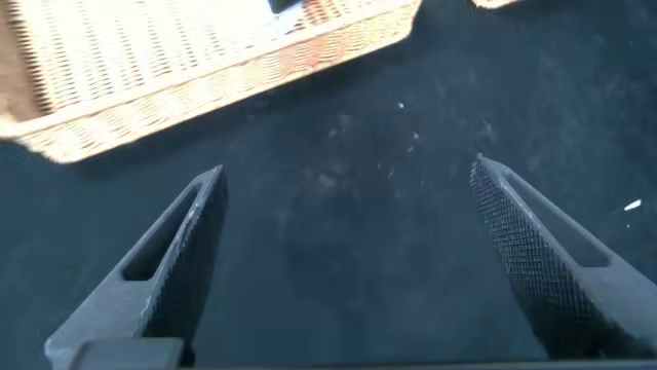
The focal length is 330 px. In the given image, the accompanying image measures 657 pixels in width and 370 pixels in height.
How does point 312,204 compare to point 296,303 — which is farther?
point 312,204

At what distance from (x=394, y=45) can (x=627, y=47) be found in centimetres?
28.8

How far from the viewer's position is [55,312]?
27.8 centimetres

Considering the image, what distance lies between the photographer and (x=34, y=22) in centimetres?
33.5

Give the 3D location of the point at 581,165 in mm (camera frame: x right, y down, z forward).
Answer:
(278, -19, 352)

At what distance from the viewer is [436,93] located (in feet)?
1.186

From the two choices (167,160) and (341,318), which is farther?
(167,160)

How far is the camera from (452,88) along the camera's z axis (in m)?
0.364

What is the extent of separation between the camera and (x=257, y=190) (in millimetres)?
319

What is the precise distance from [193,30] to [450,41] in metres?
0.285

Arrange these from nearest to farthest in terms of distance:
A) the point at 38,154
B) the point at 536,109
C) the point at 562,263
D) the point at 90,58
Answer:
the point at 562,263 → the point at 38,154 → the point at 90,58 → the point at 536,109

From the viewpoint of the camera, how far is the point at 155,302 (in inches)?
2.86

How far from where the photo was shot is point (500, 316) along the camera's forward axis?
0.306m

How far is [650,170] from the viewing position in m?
0.357

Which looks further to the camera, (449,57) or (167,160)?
(449,57)

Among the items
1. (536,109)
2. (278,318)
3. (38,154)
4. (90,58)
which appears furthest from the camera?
(536,109)

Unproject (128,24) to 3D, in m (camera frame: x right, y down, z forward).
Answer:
(-0.202, -0.167, 0.344)

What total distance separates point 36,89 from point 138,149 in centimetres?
11.4

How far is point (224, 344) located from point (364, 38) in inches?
12.57

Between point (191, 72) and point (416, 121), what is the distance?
8.80 inches

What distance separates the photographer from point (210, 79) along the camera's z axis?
29.1 cm

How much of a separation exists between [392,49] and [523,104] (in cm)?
15.7

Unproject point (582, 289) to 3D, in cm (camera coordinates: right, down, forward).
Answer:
(5.8, 2.4, 7.4)
